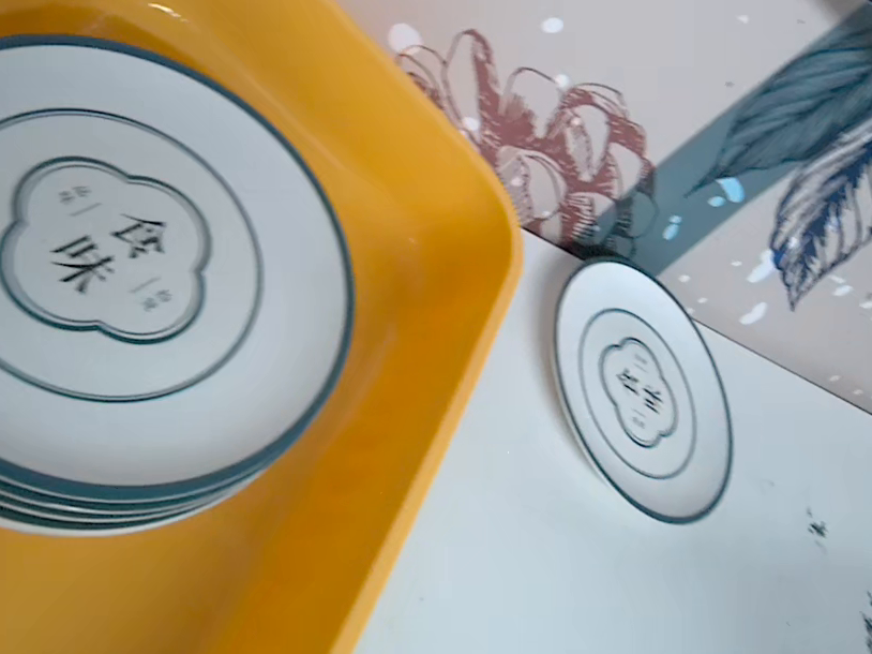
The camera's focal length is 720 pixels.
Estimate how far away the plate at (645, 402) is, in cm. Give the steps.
Real span ≈ 18.3 cm
Edge pixels: (580, 267), (703, 514)
Span in the image = √((703 - 580)² + (514 - 267)²) = 276 px
Depth = focal length · real span / span in the image = 720 · 18.3 / 276 = 47.7 cm
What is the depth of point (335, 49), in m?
0.367
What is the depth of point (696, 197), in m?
0.524
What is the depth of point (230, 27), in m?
0.363
